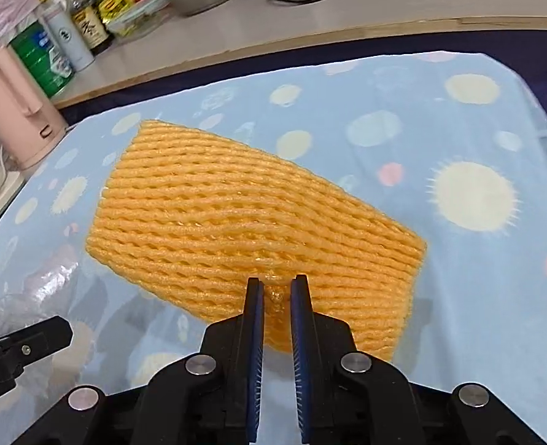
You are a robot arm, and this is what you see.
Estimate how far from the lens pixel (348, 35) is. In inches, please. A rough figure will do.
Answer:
Around 16 inches.
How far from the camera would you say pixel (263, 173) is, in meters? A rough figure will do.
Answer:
The camera is 0.14 meters from pixel (263, 173).
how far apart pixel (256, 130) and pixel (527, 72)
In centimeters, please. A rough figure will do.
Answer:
Straight line: 40 centimeters.
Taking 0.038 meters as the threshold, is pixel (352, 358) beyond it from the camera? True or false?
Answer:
True
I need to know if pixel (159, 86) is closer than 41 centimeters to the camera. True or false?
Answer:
False
